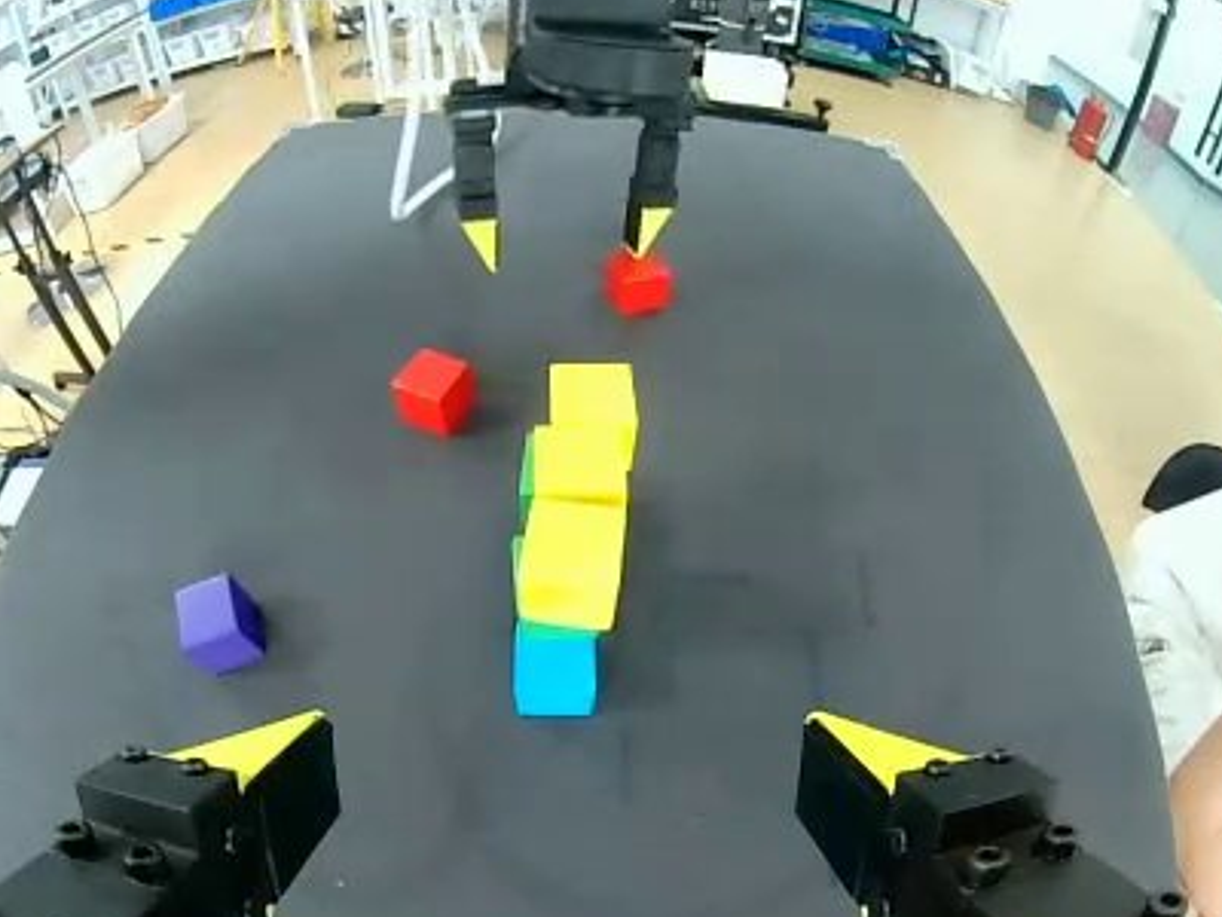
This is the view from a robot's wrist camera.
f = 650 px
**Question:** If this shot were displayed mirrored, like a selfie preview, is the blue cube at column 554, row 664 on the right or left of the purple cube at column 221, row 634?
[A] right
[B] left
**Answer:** B

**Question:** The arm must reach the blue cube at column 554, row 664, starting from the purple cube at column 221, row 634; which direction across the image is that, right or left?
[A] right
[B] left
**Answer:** A

